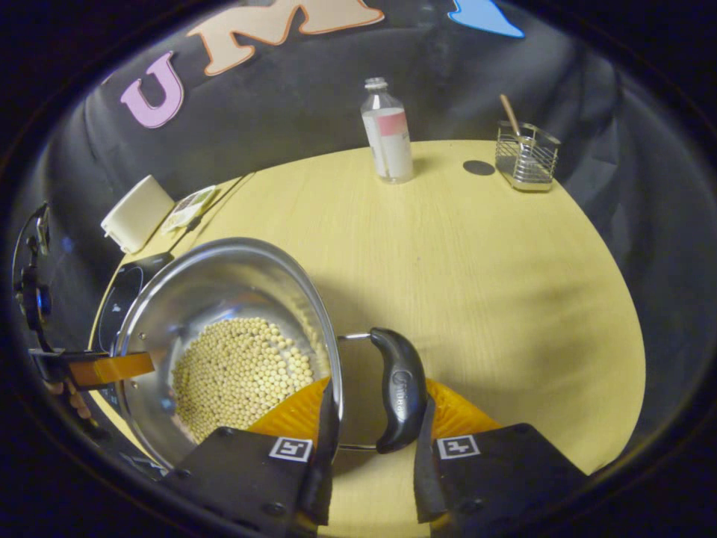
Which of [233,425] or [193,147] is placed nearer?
[233,425]

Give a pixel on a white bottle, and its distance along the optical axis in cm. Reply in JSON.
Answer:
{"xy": [388, 134], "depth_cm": 28.0}

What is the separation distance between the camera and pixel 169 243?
1.493 feet

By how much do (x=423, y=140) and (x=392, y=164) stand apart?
0.668ft

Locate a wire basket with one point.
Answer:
(526, 157)

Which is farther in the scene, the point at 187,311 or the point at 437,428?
the point at 187,311

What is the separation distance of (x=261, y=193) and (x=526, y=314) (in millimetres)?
507

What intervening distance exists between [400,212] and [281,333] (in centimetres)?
22.5

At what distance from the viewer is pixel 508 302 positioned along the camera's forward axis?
20.0 cm

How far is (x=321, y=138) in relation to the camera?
1.524ft

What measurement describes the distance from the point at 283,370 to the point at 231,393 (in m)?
0.070

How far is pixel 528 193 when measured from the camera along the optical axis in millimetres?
280

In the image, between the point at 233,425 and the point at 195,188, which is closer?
the point at 233,425

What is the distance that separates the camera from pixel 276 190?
44.6 cm

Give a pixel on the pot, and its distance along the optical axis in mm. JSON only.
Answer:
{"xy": [213, 284], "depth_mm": 225}

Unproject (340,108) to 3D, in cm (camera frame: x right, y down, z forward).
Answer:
(-4.3, -37.3, 38.9)

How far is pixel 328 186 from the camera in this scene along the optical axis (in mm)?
400

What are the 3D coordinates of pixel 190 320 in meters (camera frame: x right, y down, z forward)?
(-0.208, 0.069, 0.236)

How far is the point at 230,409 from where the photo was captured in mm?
173

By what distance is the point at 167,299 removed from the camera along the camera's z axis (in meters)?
0.216
